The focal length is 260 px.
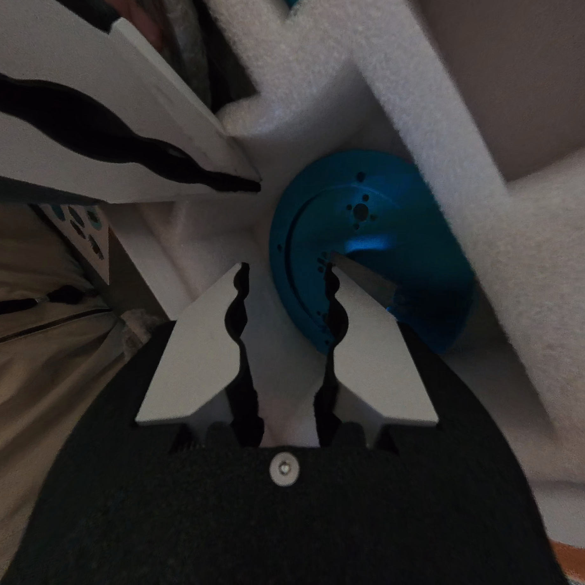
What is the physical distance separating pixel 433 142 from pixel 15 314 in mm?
530

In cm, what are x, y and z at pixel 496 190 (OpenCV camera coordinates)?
(4.8, -2.4, 6.1)

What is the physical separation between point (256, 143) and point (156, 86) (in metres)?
0.036

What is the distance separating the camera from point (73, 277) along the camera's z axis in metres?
0.438

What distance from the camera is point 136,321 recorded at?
1.018 ft

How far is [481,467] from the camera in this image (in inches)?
2.11

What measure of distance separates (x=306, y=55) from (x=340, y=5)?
13mm

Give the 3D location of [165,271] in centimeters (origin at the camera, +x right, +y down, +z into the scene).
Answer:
(-7.3, -1.2, 14.5)

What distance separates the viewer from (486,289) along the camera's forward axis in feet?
0.229

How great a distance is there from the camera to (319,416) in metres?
0.160

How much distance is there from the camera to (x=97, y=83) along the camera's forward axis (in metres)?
0.078

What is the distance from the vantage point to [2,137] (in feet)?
0.271

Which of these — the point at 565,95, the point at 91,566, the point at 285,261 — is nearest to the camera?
the point at 91,566

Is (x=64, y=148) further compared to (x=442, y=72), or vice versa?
(x=64, y=148)

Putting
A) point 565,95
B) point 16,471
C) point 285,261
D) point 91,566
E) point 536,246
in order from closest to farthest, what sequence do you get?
point 91,566 < point 536,246 < point 565,95 < point 285,261 < point 16,471

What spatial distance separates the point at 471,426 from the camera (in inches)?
2.40

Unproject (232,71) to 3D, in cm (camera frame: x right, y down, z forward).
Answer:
(-3.1, -11.4, 13.2)

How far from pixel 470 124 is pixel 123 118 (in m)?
0.105

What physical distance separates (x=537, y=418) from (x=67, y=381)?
505 mm

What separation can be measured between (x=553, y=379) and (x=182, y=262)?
0.157m

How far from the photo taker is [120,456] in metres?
0.054

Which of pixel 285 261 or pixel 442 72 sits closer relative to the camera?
pixel 442 72

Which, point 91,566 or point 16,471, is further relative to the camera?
point 16,471
